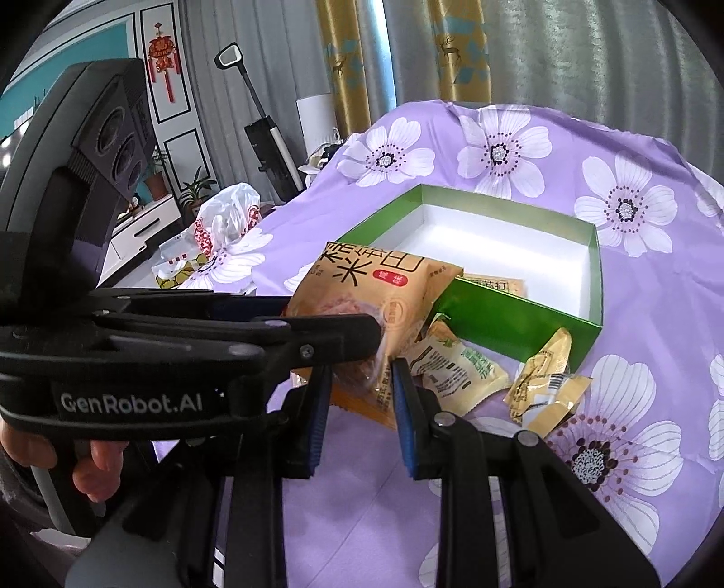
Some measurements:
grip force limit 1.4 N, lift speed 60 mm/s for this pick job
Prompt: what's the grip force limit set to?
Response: The grip force limit is 1.4 N.

Prompt: From where this photo was taken, how far away is the spot at pixel <205, 318> in inches?
Response: About 4.9 inches

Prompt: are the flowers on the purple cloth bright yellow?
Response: No, the flowers on the cloth are white with dark centers.

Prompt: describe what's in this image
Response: A black hand-held gripper holds an orange-brown snack packet in front of an open green and white box, with more wrapped snacks beside it on a purple floral cloth.

Prompt: Let me know the depth of the box near <512, 321>. Answer in inches.
Response: About 8.2 inches

Prompt: Tell me the distance from the camera to the spot at pixel <462, 135>. Answer in inches.
Response: About 20.7 inches

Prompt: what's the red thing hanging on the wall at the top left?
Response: a red hanging ornament with a tassel

Prompt: From the viewpoint of this shot, is the spot at pixel <536, 231> under 20 inches away?
Response: Yes

